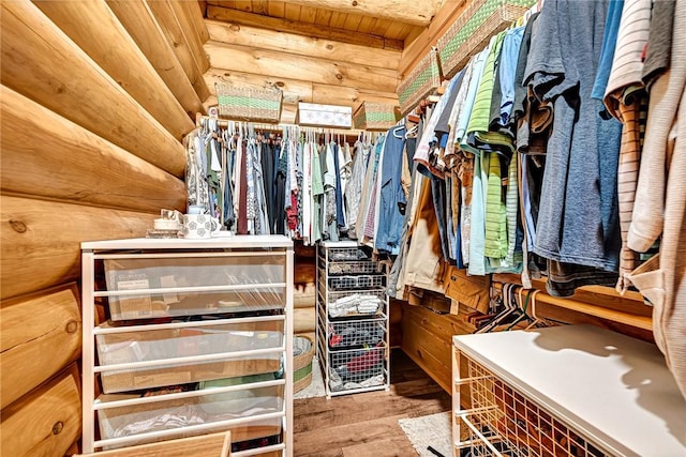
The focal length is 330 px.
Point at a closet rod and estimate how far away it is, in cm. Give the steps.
Location: (283, 126)
Endpoints: (195, 120), (367, 131)
Size in pixels = sqrt((367 - 195)**2 + (131 - 120)**2) = 172 px
Physical size ~ 125.0 cm
Depth = focal length * physical size / size in pixels = 330 * 125.0 / 172 = 239.8 cm
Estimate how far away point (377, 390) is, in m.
2.404
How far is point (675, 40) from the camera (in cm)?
83.4
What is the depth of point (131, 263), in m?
1.336
